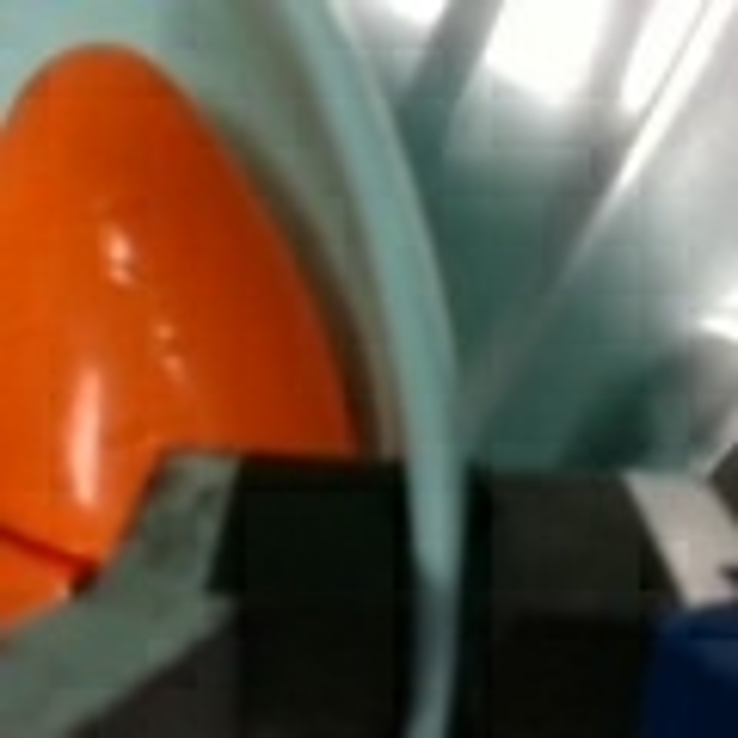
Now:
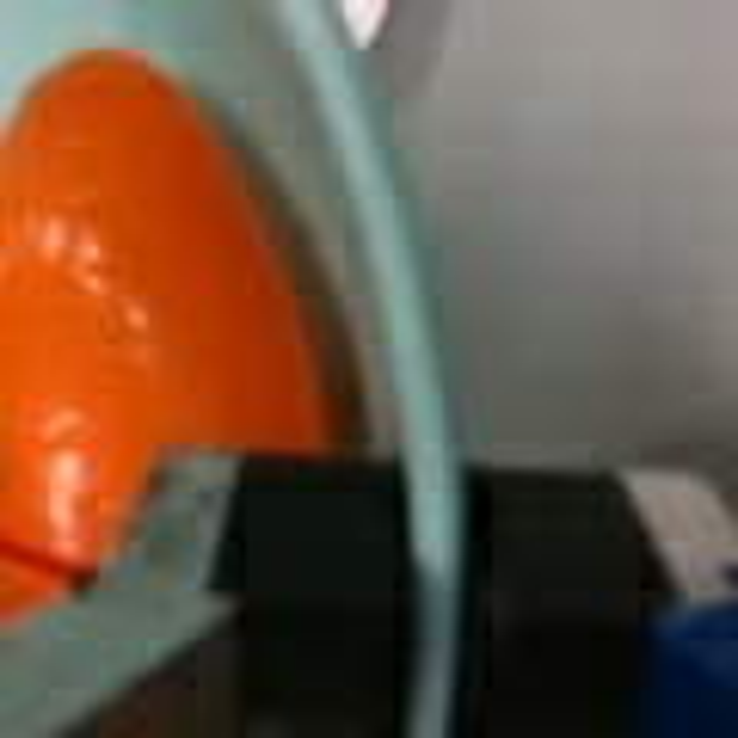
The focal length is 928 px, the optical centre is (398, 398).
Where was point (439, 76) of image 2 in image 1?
out of view
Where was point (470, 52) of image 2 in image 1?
out of view
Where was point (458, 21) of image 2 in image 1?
out of view
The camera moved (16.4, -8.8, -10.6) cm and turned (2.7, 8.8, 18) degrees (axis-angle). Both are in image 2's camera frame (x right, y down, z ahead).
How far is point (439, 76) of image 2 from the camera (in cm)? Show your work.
Match in image 1: out of view, so can't triangulate
Depth by eye ≈ 22.9 cm
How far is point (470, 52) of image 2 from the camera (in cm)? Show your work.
Match in image 1: out of view, so can't triangulate
Depth by eye ≈ 22.7 cm
